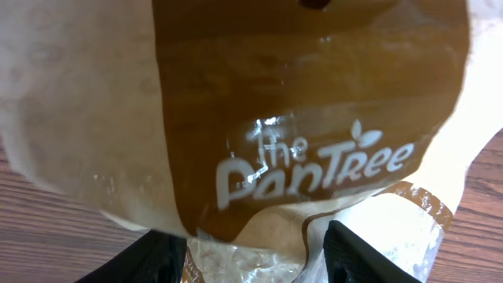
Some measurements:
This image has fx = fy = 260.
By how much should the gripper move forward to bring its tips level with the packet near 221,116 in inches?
Approximately 0.3 inches
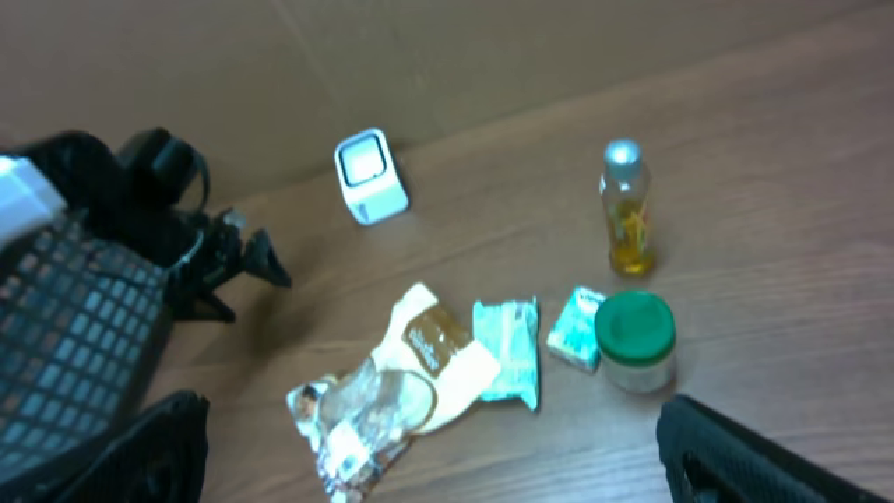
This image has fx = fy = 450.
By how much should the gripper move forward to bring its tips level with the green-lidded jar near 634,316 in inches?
Approximately 10.3 inches
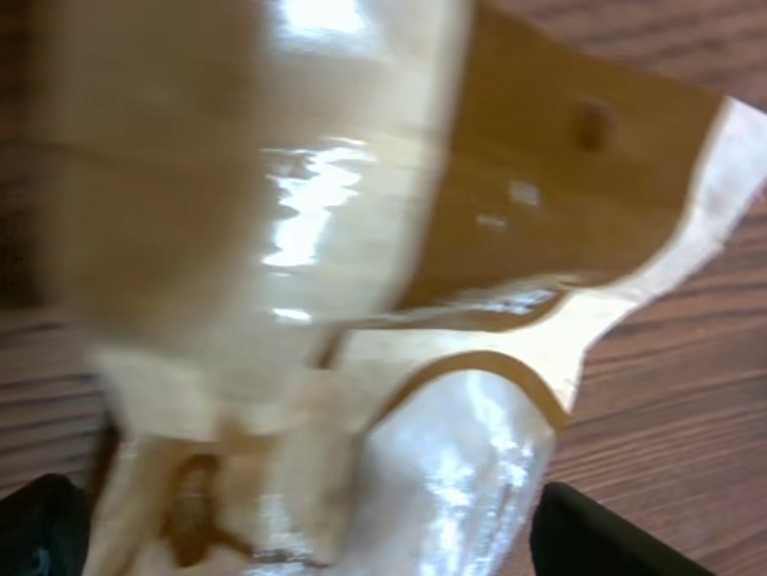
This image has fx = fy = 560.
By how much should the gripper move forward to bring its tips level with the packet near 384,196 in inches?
Approximately 1.9 inches
